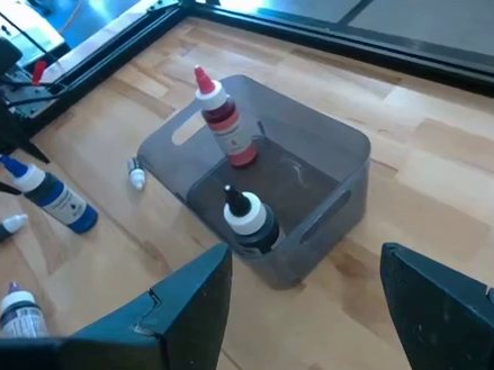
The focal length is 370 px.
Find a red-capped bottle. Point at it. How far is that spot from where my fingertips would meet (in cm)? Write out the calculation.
Where the fingertips would meet: at (316, 262), depth: about 10.9 cm
Red-capped bottle: at (219, 113), depth: about 35.4 cm
Forward = object depth - fingertip depth = 35.4 - 10.9 = 24.5 cm
Right of the fingertips: about -6.9 cm
Down from the fingertips: about -10.3 cm
Straight-line distance = sqrt(forward^2 + right^2 + down^2) = sqrt(24.5^2 + (-6.9)^2 + (-10.3)^2) = 27.5 cm
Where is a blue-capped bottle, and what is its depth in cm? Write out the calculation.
Pixel: (42, 187)
Opposite edges: (0, 157), (94, 225)
Size in pixels = sqrt((94 - 0)^2 + (225 - 157)^2) = 116 px
Actual size: about 11.5 cm
Distance from the camera = focal length * actual size / size in pixels = 370 * 11.5 / 116 = 36.7 cm
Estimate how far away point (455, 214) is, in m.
0.317
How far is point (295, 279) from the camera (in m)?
0.309
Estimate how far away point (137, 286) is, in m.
0.364
